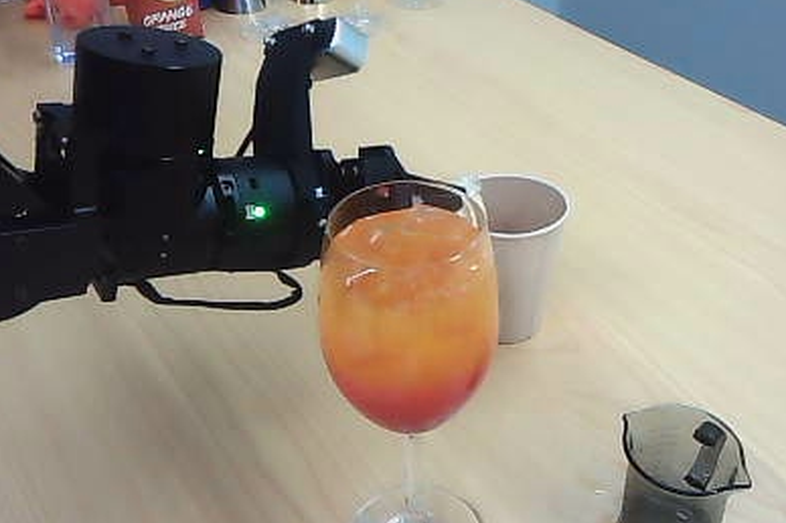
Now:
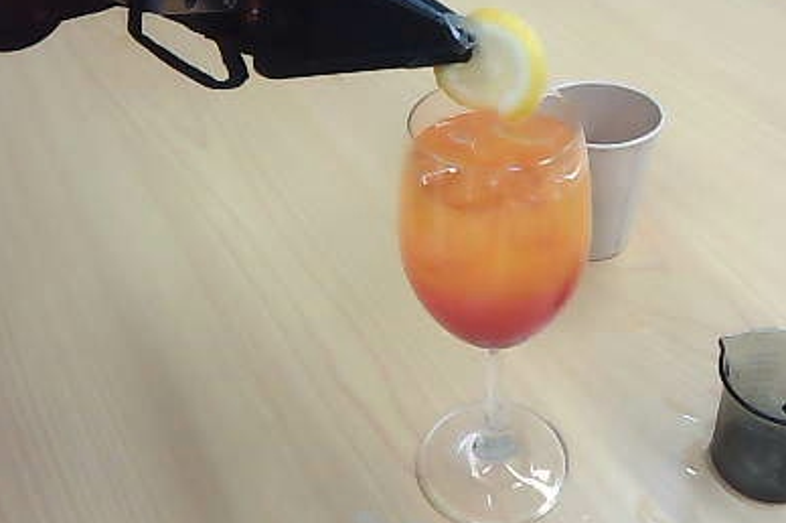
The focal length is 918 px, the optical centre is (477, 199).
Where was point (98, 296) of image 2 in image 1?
[20, 397]
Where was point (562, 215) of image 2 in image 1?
[471, 307]
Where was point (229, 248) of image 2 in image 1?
[153, 343]
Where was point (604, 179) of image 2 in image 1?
[517, 266]
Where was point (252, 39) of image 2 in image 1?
moved
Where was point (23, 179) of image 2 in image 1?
out of view
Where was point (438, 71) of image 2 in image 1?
moved
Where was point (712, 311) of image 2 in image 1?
[620, 388]
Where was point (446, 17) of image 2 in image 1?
moved
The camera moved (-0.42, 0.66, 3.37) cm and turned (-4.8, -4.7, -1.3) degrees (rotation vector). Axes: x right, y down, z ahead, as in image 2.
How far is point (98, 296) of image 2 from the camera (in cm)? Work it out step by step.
Match in image 1: (20, 397)
Lens distortion: small
With the camera's turn undone = (20, 397) rotated by (4.8, 4.7, 1.3) degrees = (113, 303)
Parallax in x = 113 - 98 = 15 px
Pixels from centre = 113 - 477 = -364 px
Depth = (focal length * move right - pixels from centre * move ahead) / parallax = (918 * (-0.42) - (-364) * 3.37) / 15 = (-385.56 - (-1226.68)) / 15 = 841.12 / 15 = 56.1 cm
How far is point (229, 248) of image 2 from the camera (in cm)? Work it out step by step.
Match in image 1: (153, 343)
Lens distortion: small
With the camera's turn undone = (153, 343) rotated by (4.8, 4.7, 1.3) degrees = (236, 256)
Parallax in y = 256 - 248 = 8 px, too small to triangulate
Estimated depth ≈ 59.3 cm
